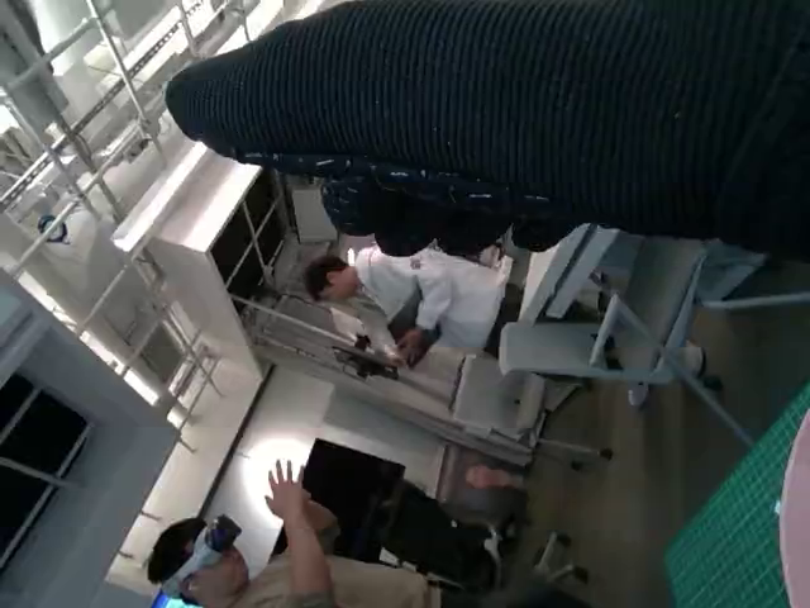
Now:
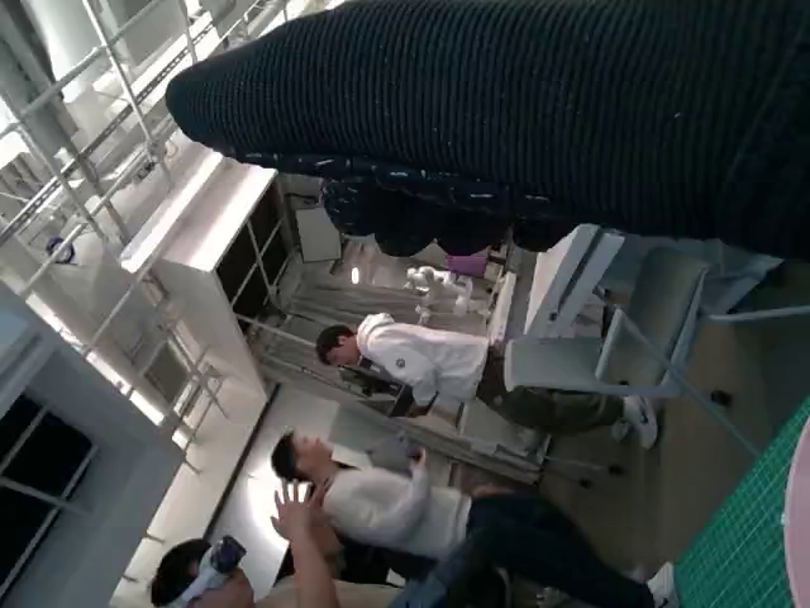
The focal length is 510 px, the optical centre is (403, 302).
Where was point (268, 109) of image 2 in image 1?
on the gripper
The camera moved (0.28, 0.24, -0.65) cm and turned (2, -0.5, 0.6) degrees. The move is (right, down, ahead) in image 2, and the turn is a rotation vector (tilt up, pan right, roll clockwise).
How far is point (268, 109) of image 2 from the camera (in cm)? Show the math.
Match in image 1: it moves with the camera, so can't triangulate
Depth by eye ≈ 8.2 cm
